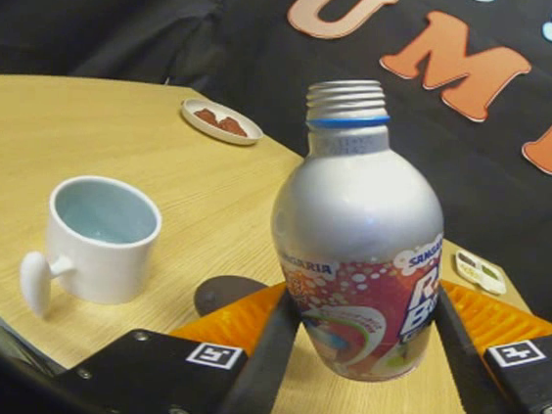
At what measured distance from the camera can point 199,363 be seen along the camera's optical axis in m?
0.079

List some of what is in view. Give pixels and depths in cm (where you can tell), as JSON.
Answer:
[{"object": "bottle", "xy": [359, 240], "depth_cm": 9.5}, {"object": "wooden table", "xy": [16, 132]}, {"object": "cup", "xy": [99, 240]}]

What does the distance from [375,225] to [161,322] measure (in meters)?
0.228

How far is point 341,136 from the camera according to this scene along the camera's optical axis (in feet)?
0.328

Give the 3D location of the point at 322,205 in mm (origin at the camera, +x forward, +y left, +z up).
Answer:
(101, -15, 1)

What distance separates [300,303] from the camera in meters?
0.126

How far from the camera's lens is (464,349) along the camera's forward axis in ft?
0.265

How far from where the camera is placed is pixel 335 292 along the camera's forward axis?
10.8cm

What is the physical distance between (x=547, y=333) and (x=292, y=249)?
100 mm

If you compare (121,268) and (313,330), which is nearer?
(313,330)

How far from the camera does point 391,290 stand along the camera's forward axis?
103 millimetres

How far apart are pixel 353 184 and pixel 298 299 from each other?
6.3 cm

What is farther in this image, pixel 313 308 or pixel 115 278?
pixel 115 278

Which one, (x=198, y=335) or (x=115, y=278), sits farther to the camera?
(x=115, y=278)

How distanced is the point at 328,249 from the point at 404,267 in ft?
0.090

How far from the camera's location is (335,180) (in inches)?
3.98

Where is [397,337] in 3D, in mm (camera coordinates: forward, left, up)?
(118, -47, -66)

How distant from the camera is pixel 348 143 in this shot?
100 millimetres
